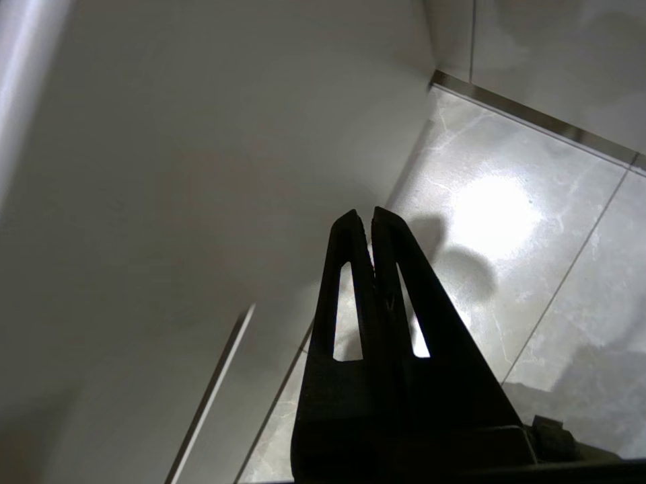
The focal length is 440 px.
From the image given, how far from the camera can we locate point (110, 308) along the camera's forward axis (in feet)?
0.915

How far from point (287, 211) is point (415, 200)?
1.492ft

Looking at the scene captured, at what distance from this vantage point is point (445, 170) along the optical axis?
32.69 inches

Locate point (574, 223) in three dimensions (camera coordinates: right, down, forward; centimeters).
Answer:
(45.1, -3.3, 76.8)

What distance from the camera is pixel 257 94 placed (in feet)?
1.005

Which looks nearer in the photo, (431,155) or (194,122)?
(194,122)

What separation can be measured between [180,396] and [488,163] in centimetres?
65.3

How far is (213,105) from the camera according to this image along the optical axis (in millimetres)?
271

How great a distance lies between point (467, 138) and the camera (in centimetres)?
81.4

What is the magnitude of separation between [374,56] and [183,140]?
0.904 ft

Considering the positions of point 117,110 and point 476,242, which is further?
point 476,242

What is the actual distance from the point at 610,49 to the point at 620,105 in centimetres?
13.9

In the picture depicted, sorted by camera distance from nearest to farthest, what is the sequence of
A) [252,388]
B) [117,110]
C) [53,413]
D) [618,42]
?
1. [117,110]
2. [53,413]
3. [618,42]
4. [252,388]

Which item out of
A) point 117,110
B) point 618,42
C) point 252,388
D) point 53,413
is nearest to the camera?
point 117,110

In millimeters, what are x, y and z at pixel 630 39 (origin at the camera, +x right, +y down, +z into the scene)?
(284, -188, 394)

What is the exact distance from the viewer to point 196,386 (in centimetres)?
46.6

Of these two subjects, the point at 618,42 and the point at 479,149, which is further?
the point at 479,149

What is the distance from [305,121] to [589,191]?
0.611 m

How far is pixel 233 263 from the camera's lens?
40.1cm

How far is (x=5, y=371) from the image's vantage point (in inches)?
9.03

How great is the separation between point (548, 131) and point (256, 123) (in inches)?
25.56

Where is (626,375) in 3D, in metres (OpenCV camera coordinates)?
(0.544, 0.240, 0.757)

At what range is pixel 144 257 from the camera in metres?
0.284
